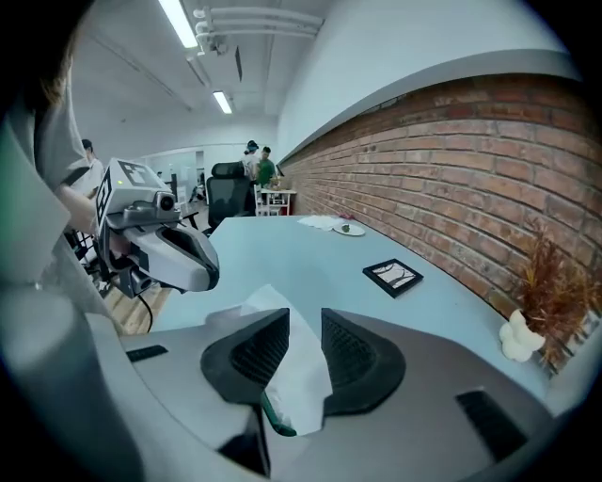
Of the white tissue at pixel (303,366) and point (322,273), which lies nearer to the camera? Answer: the white tissue at pixel (303,366)
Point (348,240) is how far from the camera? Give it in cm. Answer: 57.1 cm
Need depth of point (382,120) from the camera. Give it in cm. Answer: 55.4 cm
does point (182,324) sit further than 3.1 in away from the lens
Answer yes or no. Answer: yes
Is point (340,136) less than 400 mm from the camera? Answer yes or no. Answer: no
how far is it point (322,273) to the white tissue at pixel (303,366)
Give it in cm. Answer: 23.4 cm
